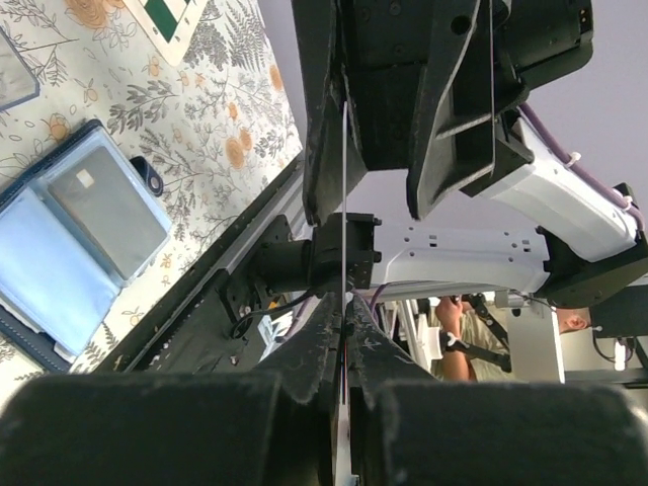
When the point at (141,338) and the point at (278,38) are compared by distance to the camera, the closer is the point at (141,338).
Along the camera's viewing axis, the point at (419,115) is 16 cm out.
The camera sees the point at (68,212) at a depth of 29 cm.
